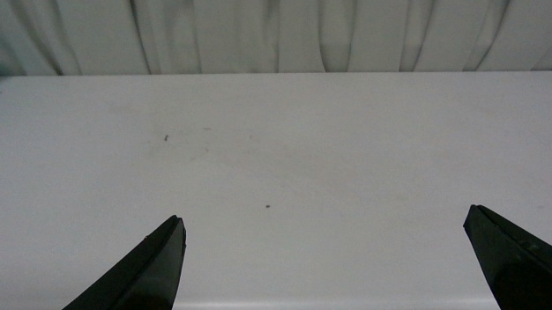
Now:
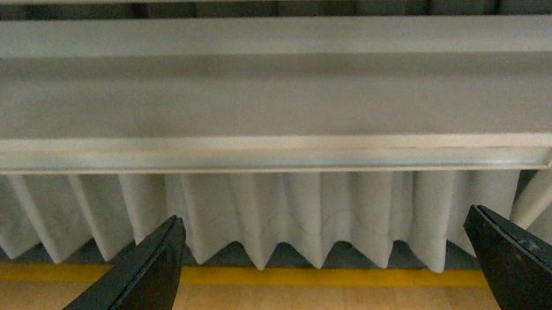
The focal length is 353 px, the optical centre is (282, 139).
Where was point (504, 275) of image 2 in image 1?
on the gripper
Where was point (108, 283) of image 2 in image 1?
on the gripper
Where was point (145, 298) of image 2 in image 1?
on the gripper
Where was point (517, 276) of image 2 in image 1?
on the gripper
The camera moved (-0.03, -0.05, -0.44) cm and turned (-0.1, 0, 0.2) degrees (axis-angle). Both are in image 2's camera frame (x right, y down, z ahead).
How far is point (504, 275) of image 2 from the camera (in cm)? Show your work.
Same point in image 1: it moves with the camera, so can't triangulate
Depth by eye ≈ 8.4 cm
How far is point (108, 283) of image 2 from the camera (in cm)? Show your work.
Same point in image 1: it moves with the camera, so can't triangulate
Depth by eye ≈ 7.1 cm
